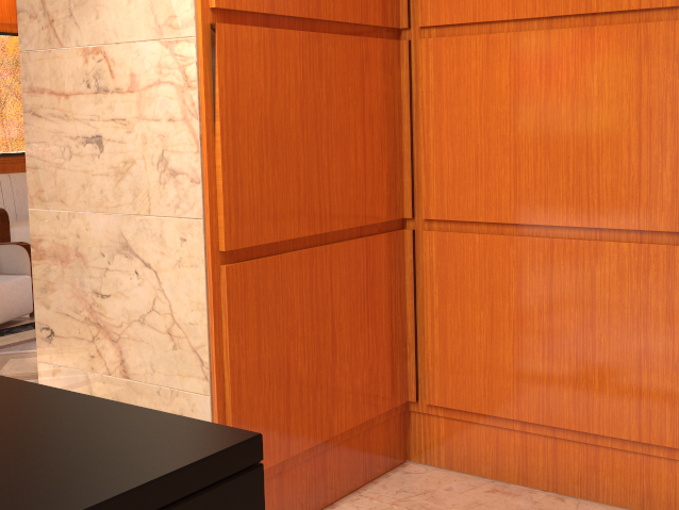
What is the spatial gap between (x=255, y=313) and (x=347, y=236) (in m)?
0.60

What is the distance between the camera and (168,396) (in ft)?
11.1

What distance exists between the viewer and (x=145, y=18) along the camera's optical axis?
320cm

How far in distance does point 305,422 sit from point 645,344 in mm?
1294

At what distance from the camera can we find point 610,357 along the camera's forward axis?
3525mm

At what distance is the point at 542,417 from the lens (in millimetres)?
3741

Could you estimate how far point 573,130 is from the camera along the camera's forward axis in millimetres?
3489

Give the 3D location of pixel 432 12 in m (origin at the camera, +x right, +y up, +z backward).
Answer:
(0.38, 0.99, -3.79)

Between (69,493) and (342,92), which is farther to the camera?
(342,92)

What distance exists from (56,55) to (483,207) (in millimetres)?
1719

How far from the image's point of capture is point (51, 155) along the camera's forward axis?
11.8 feet

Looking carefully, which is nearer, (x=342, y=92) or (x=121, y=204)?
(x=121, y=204)

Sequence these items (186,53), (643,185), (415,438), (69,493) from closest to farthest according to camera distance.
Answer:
(69,493) → (186,53) → (643,185) → (415,438)

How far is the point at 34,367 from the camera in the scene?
613 cm

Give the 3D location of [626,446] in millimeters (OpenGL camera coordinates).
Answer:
(1091, -730, -3559)

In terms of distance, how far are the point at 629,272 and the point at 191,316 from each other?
1588 mm

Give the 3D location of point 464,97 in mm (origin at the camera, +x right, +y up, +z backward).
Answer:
(504, 636, -3757)

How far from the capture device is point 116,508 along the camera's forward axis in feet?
3.30

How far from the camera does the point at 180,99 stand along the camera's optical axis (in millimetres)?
3151

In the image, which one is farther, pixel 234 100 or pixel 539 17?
pixel 539 17

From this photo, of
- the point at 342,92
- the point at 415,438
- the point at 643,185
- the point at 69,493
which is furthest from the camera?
the point at 415,438

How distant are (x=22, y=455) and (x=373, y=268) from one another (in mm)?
2768

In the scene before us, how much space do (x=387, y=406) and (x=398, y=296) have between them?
461 mm
